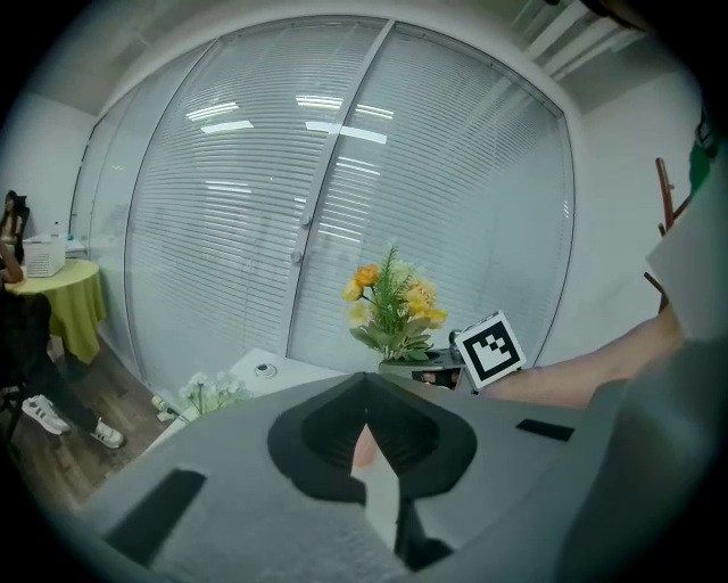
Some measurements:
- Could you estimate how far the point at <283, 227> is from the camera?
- 470 millimeters or so.
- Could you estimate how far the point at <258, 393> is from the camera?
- 345 millimeters or so.
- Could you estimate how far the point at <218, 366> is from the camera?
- 555 millimeters or so.
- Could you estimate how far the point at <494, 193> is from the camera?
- 475 millimeters or so.
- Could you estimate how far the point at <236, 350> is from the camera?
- 541 millimeters or so.
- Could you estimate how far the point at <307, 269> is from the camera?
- 504 millimeters or so.
